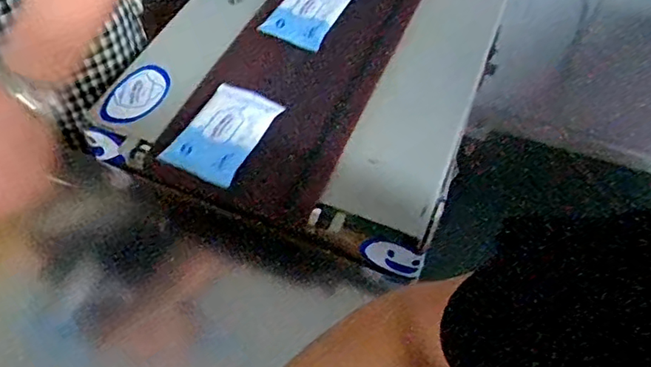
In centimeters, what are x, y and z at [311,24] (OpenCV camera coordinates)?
(-2.1, -23.9, 83.5)

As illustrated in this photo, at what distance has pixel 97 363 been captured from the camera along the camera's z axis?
845mm

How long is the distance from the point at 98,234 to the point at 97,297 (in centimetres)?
9.9

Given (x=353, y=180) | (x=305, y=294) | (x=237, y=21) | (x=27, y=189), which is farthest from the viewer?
(x=237, y=21)

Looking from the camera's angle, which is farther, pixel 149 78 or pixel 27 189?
pixel 149 78

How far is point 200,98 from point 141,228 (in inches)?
8.23

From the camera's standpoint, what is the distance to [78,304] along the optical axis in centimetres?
83.7

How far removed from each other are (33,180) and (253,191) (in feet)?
0.934

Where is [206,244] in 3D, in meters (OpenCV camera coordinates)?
(-0.169, 0.087, 0.793)

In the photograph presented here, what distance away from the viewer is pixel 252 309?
814mm

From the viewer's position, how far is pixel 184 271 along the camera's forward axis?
0.816 metres

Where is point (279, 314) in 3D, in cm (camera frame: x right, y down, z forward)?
(-6.7, 18.8, 80.2)

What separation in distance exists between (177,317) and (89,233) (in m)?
0.179

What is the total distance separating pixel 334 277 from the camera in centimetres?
74.3

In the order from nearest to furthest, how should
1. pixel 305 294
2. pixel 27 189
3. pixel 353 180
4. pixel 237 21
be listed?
pixel 27 189 < pixel 353 180 < pixel 305 294 < pixel 237 21

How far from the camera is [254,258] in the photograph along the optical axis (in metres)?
0.779

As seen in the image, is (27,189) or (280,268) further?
(280,268)

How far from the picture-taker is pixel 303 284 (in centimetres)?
77.0

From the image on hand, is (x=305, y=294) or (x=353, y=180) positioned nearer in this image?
(x=353, y=180)

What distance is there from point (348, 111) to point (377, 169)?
181 millimetres

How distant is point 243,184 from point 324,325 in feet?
0.747

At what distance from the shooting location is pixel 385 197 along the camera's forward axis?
2.269 ft

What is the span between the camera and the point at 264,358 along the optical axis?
32.49 inches
